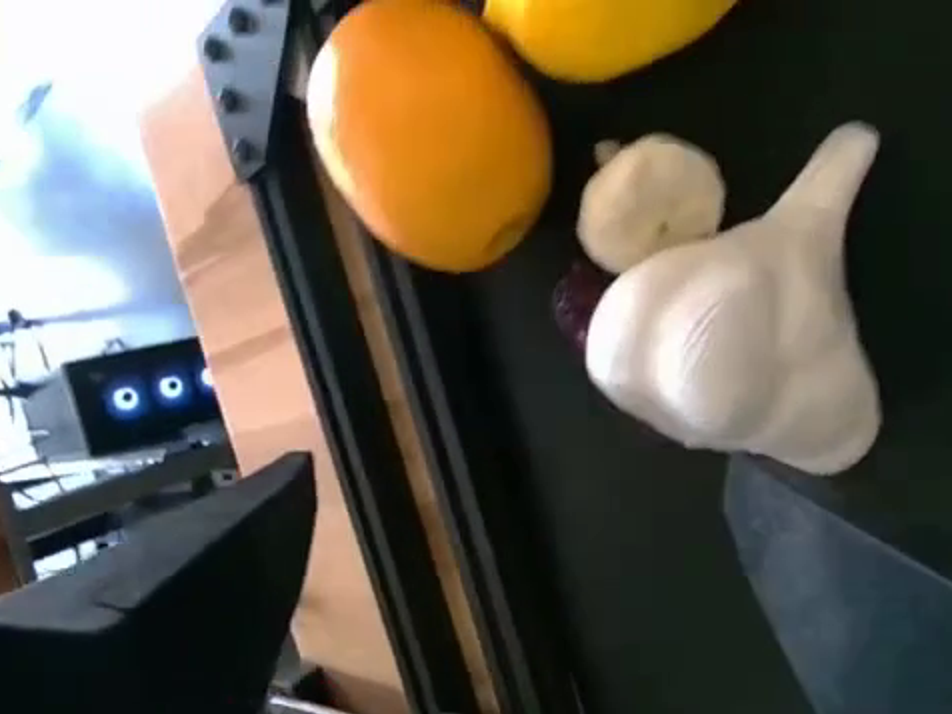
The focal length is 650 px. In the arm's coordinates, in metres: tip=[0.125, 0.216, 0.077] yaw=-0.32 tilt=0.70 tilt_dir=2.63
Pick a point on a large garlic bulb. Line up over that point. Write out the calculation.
Large garlic bulb: pixel (741, 343)
Spot straight below the gripper: (698, 386)
Error right in the picture ~ 0.021 m
Error up in the picture ~ 0.020 m
Picture right, in the arm's axes = (cos(yaw), sin(yaw)) = (cos(-0.32), sin(-0.32)) = (0.949, -0.315)
Picture up, in the arm's axes = (-sin(yaw), cos(yaw)) = (0.315, 0.949)
Move = error right * picture right + error up * picture up = 0.021 * (0.949, -0.315) + 0.020 * (0.315, 0.949) = (0.026, 0.012) m
Target = tip + move = (0.125, 0.216) + (0.026, 0.012) = (0.151, 0.228) m
Distance to move = sqrt(0.026**2 + 0.012**2) = 0.029 m
Lined up to begin with (within 0.02 m)? 0.029 >= 0.02, so no
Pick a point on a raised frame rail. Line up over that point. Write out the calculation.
Raised frame rail: pixel (321, 301)
Spot straight below the gripper: (698, 386)
Error right in the picture ~ -0.145 m
Error up in the picture ~ 0.011 m
Picture right, in the arm's axes = (cos(yaw), sin(yaw)) = (cos(-0.32), sin(-0.32)) = (0.949, -0.315)
Picture up, in the arm's axes = (-sin(yaw), cos(yaw)) = (0.315, 0.949)
Move = error right * picture right + error up * picture up = -0.145 * (0.949, -0.315) + 0.011 * (0.315, 0.949) = (-0.134, 0.056) m
Target = tip + move = (0.125, 0.216) + (-0.134, 0.056) = (-0.009, 0.272) m
Distance to move = sqrt((-0.134)**2 + 0.056**2) = 0.145 m
Lined up to begin with (within 0.02 m)? 0.145 >= 0.02, so no
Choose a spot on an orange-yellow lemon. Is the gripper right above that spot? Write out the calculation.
Orange-yellow lemon: pixel (429, 131)
Spot straight below the gripper: (698, 386)
Error right in the picture ~ -0.050 m
Error up in the picture ~ 0.062 m
Picture right, in the arm's axes = (cos(yaw), sin(yaw)) = (cos(-0.32), sin(-0.32)) = (0.949, -0.315)
Picture up, in the arm's axes = (-sin(yaw), cos(yaw)) = (0.315, 0.949)
Move = error right * picture right + error up * picture up = -0.050 * (0.949, -0.315) + 0.062 * (0.315, 0.949) = (-0.028, 0.075) m
Target = tip + move = (0.125, 0.216) + (-0.028, 0.075) = (0.097, 0.291) m
Distance to move = sqrt((-0.028)**2 + 0.075**2) = 0.080 m
Lined up (within 0.02 m)? 0.080 >= 0.02, so no
